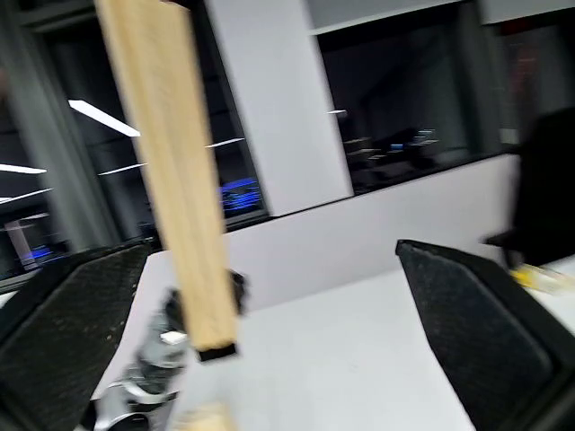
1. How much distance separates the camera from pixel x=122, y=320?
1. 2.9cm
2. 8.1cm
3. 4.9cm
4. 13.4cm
2.
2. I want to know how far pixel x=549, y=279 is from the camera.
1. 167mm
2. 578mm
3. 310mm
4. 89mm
2.
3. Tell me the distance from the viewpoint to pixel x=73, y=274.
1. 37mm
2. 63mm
2.
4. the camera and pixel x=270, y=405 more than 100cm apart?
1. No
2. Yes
1.
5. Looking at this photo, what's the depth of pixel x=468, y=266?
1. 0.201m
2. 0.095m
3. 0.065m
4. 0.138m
3.
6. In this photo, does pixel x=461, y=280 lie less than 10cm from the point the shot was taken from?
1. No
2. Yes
2.
